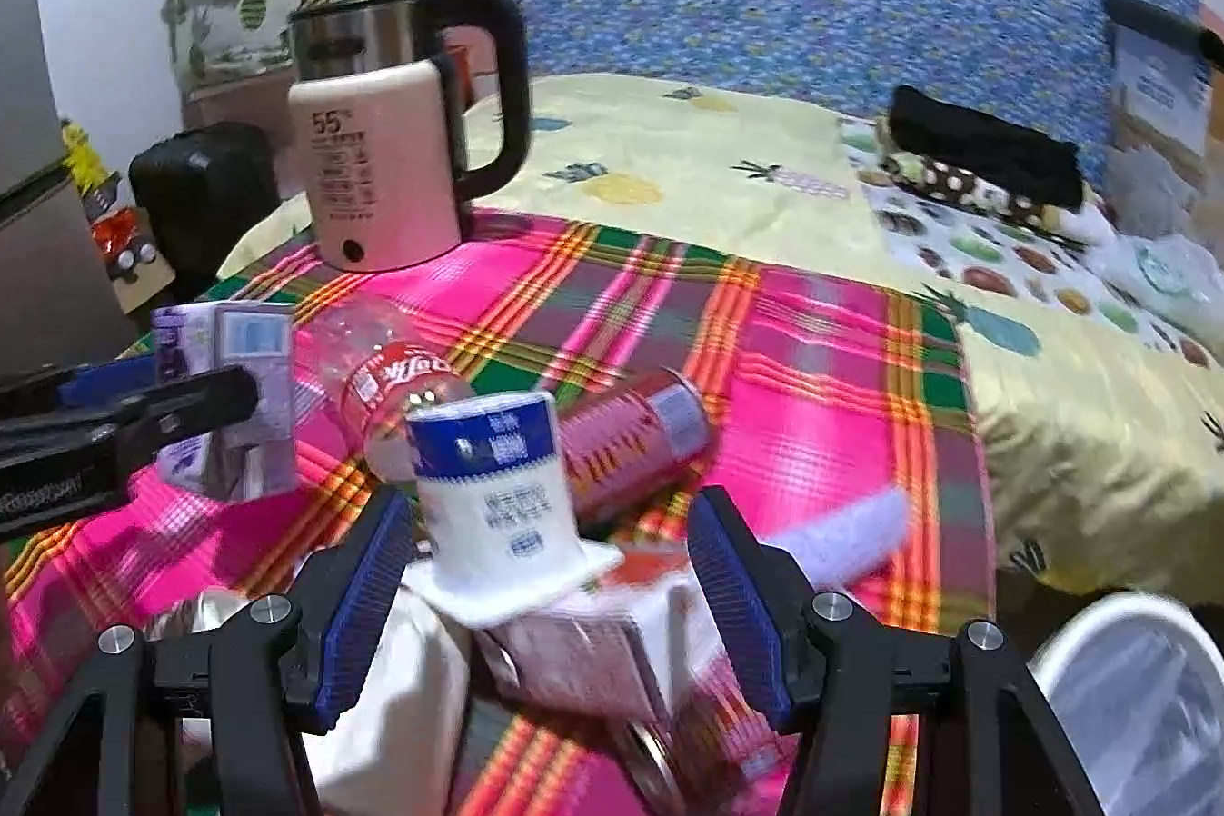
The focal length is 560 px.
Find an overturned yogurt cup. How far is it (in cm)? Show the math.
Location: (499, 493)
Edges: (446, 404), (529, 610)
Apparent size = √((529 − 446)² + (610 − 404)²) = 222 px
Actual size ≈ 6.6 cm
Depth = focal length × actual size / apparent size = 560 × 6.6 / 222 = 16.6 cm
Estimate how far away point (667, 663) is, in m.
0.129
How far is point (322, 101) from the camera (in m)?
0.354
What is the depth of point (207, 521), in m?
0.245
